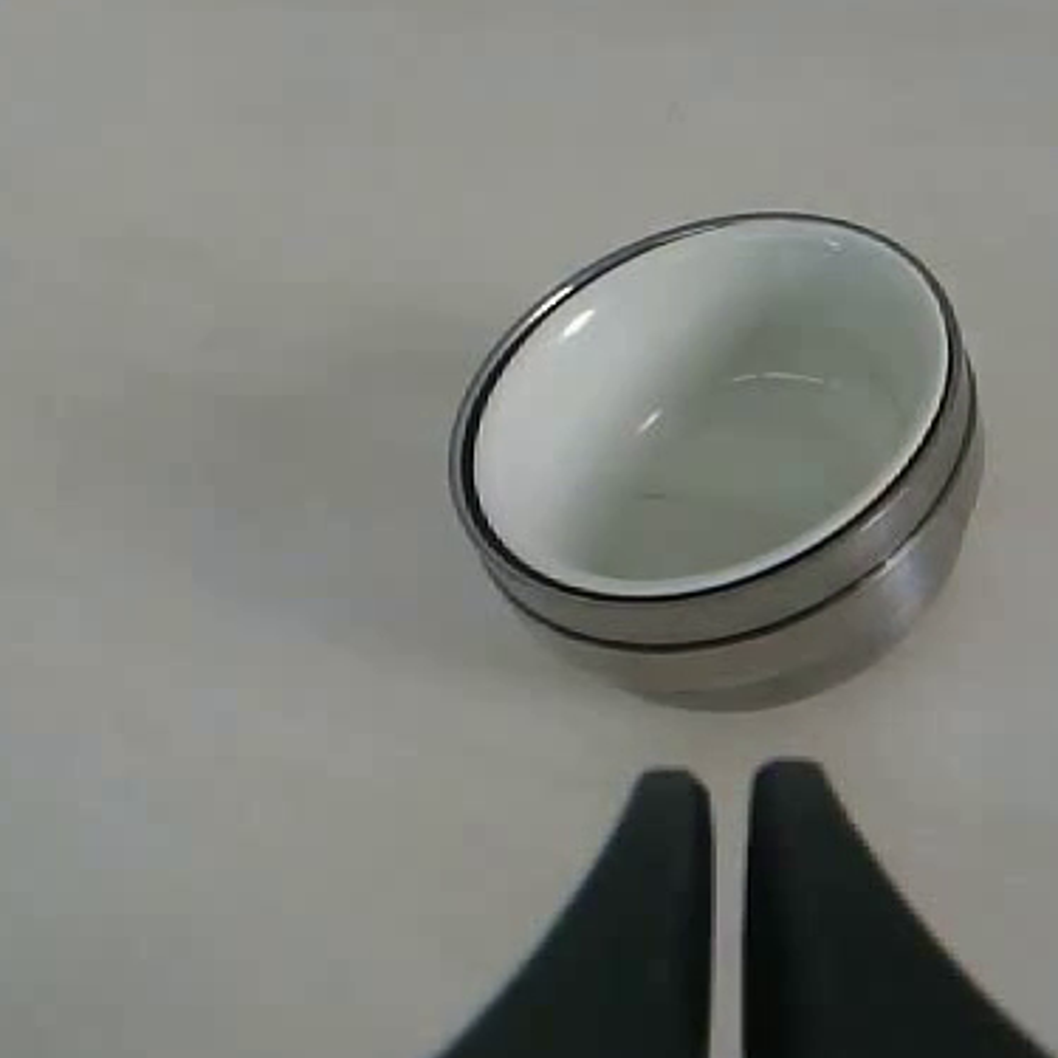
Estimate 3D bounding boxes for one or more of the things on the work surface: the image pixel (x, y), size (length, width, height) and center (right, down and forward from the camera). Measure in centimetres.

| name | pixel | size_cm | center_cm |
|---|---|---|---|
| white metal bowl | [729, 461] | [13.2, 13.0, 8.5] | [5.9, -0.7, 38.1] |

